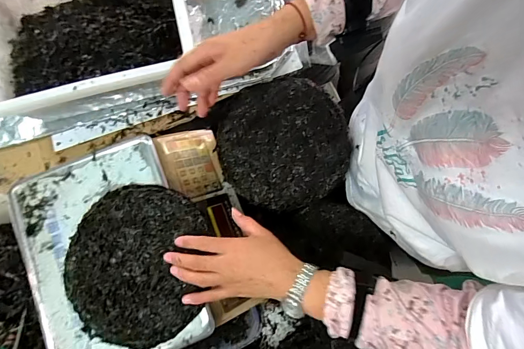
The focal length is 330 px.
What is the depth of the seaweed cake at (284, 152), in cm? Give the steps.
Endpoints: (281, 77), (281, 212)
Actual size: about 21.2 cm
Apparent size = 212 - 77 = 135 px
Distance from the camera = focal length * actual size / apparent size = 330 * 21.2 / 135 = 51.8 cm
